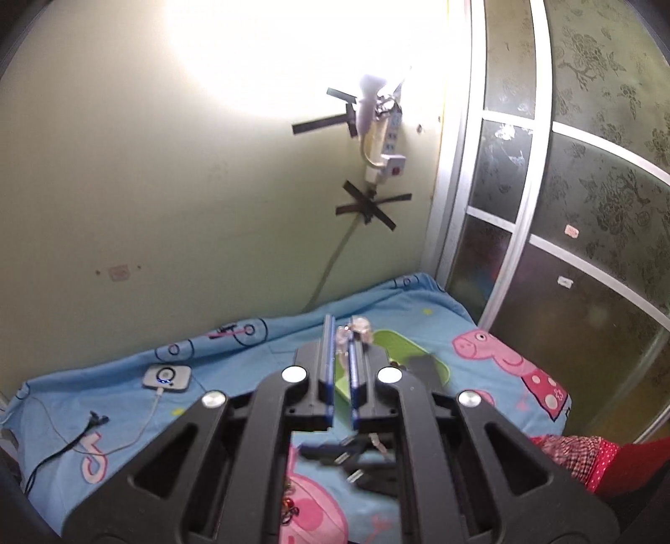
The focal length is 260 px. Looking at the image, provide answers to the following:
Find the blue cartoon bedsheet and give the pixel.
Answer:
(126, 402)

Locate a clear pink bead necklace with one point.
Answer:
(361, 325)

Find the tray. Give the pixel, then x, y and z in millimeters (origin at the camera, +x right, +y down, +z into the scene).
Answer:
[394,341], at (109, 148, 479)

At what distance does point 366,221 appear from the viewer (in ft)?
1.87

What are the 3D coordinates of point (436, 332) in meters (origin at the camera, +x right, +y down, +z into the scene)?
(0.230, 0.157, 0.561)

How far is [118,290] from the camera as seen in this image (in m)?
0.30

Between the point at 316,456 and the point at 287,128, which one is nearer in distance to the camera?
the point at 316,456

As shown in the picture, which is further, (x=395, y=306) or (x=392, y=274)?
(x=392, y=274)

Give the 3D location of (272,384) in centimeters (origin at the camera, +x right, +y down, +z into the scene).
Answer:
(-2.0, 3.6, 7.0)

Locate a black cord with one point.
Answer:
(71, 444)

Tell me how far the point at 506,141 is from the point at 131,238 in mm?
825

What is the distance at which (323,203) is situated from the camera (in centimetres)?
48.5

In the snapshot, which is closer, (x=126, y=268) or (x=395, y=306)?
(x=126, y=268)

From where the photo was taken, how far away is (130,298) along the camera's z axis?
12.72 inches

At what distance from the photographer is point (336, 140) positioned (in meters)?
0.44

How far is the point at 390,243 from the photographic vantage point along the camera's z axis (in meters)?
0.65

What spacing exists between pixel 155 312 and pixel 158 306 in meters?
0.01

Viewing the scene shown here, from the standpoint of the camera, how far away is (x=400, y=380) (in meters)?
0.07

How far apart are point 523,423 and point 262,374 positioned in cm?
50.1

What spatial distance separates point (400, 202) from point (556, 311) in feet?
1.63

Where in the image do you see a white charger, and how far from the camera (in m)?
(166, 379), 0.356 m

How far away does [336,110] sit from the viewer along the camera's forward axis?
0.41m
